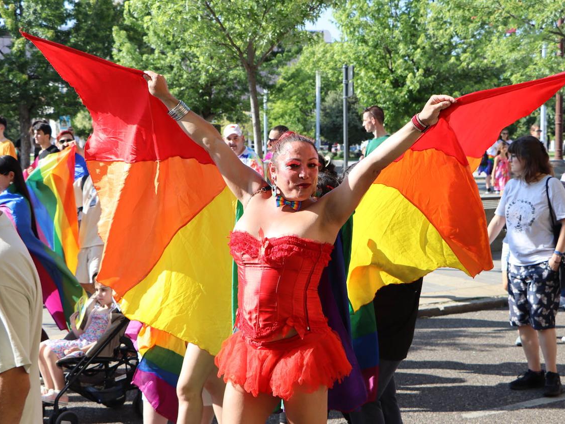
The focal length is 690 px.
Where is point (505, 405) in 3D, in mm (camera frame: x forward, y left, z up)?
(5366, -1727, -1493)

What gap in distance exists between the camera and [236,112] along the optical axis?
94.0ft

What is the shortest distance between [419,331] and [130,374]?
3.68 meters

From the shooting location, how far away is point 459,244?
13.2 ft

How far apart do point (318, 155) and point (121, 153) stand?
4.06ft

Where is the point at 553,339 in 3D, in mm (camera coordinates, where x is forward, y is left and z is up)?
(5577, -2176, -1024)

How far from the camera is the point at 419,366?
6.43 meters

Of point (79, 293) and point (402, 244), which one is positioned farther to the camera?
point (79, 293)

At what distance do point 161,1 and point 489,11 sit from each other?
27.4ft

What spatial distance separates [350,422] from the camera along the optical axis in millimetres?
4165

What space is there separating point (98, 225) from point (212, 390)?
118 centimetres

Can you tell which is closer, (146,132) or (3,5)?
(146,132)

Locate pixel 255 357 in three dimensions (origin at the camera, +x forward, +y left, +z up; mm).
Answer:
(2996, 119, -627)

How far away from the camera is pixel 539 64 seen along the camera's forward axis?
16931 millimetres

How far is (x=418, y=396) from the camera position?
5.65 metres

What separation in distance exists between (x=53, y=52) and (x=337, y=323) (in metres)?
2.03

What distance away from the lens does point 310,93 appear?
166 feet

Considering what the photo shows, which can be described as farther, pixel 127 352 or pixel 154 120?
pixel 127 352

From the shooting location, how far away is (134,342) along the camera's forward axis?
183 inches

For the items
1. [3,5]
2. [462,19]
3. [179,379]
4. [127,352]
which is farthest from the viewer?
[3,5]

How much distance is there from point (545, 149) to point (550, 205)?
1.50 feet

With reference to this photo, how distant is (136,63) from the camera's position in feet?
83.8

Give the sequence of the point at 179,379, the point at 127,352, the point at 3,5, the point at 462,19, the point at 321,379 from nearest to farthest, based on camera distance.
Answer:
1. the point at 321,379
2. the point at 179,379
3. the point at 127,352
4. the point at 462,19
5. the point at 3,5
